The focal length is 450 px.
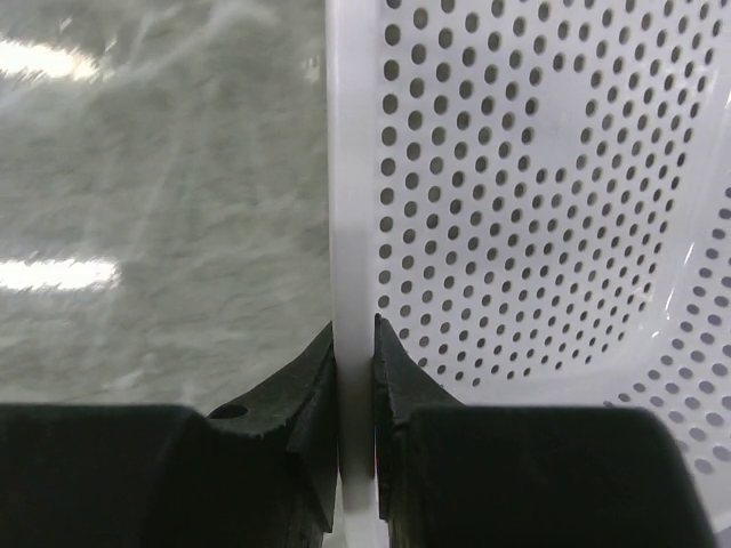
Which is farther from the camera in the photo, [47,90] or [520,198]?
[520,198]

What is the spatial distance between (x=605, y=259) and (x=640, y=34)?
0.11 m

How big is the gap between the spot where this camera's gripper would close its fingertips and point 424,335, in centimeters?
6.9

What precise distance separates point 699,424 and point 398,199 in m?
0.20

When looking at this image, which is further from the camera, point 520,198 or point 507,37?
point 520,198

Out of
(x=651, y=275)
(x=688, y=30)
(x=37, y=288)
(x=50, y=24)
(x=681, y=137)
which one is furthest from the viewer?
(x=651, y=275)

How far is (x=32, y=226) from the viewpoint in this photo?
16.7 centimetres

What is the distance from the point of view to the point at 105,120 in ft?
0.53

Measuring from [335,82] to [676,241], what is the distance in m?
0.24

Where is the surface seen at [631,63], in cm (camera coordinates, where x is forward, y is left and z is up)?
(19.5, -11.3, 9.2)

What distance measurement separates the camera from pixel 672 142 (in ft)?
0.73

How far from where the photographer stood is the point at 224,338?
20.5 centimetres

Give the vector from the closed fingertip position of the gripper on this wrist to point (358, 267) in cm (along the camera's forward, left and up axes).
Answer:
(-5.0, -0.2, 1.9)

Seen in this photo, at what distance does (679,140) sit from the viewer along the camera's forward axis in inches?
8.71

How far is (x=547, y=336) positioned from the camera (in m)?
0.24

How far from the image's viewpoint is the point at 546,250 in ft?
0.73

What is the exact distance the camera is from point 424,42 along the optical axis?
169mm

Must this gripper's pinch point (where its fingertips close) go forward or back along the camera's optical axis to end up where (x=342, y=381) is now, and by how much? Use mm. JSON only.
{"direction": "back", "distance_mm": 42}

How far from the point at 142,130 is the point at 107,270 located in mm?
58

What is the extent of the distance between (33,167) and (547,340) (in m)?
0.24

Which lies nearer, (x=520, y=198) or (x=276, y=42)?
(x=276, y=42)

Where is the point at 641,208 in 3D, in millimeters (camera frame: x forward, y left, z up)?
(233, -140, 33)

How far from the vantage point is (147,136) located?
166 millimetres

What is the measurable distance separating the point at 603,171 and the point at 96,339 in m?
0.24

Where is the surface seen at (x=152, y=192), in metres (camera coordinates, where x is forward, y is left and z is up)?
(0.173, 0.086, 0.031)

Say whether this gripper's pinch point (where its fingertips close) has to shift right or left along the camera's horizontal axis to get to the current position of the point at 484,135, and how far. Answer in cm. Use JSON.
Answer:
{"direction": "right", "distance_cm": 5.2}

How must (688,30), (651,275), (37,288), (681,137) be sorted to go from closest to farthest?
(37,288)
(688,30)
(681,137)
(651,275)
